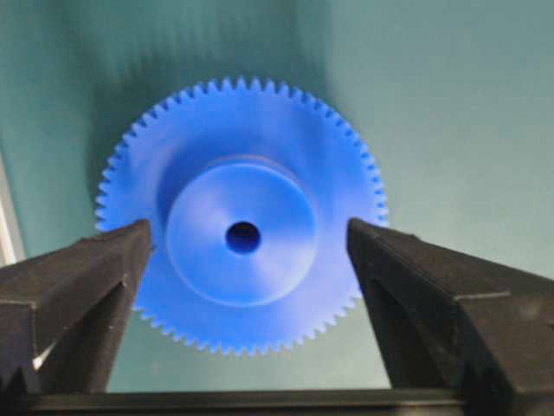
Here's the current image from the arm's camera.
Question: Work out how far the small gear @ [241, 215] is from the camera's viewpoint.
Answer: 0.19 m

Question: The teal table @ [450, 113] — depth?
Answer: 0.20 m

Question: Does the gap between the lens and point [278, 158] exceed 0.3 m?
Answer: nope

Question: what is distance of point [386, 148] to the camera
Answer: 0.20 m

